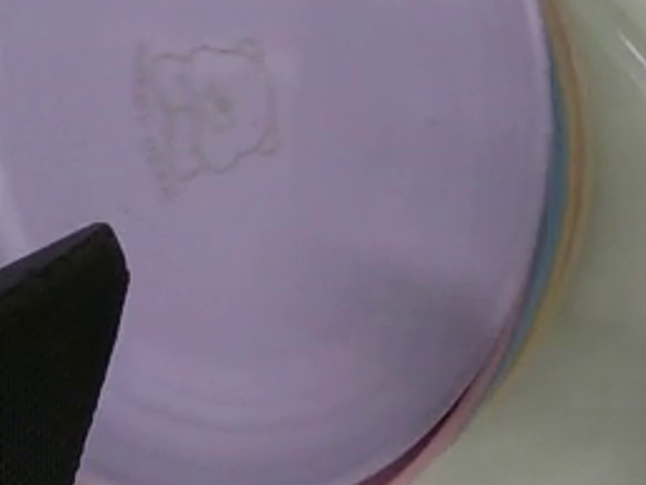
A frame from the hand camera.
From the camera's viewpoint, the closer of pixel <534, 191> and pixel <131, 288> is pixel <534, 191>.
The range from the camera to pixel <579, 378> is 0.28 meters.
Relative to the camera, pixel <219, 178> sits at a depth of 0.25 meters.
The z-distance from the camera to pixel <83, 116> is 0.27 meters.
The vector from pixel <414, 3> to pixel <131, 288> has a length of 0.11 meters.
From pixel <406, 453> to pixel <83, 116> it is 0.12 meters.
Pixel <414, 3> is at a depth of 0.21 meters.
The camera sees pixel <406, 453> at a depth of 0.23 meters.
